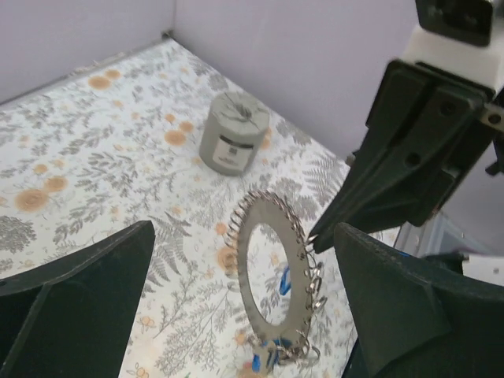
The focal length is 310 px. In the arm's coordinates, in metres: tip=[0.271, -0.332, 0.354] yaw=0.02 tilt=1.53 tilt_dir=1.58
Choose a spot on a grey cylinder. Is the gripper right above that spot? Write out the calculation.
Grey cylinder: pixel (237, 125)
Spot straight below the gripper: (170, 353)
Offset right in the picture ≈ 0.047 m
Offset up in the picture ≈ 0.323 m
Picture right, in the arm's axes = (cos(yaw), sin(yaw)) = (cos(0.02), sin(0.02)) = (1.000, 0.020)
Picture up, in the arm's axes = (-sin(yaw), cos(yaw)) = (-0.020, 1.000)
Move = offset right · picture right + offset up · picture up = 0.047 · (1.000, 0.020) + 0.323 · (-0.020, 1.000) = (0.041, 0.324) m
Goal = tip + move = (0.271, -0.332) + (0.041, 0.324) = (0.312, -0.008) m
Distance to move = √(0.041² + 0.324²) = 0.327 m
Lined up (within 0.02 m)? 0.327 ≥ 0.02, so no
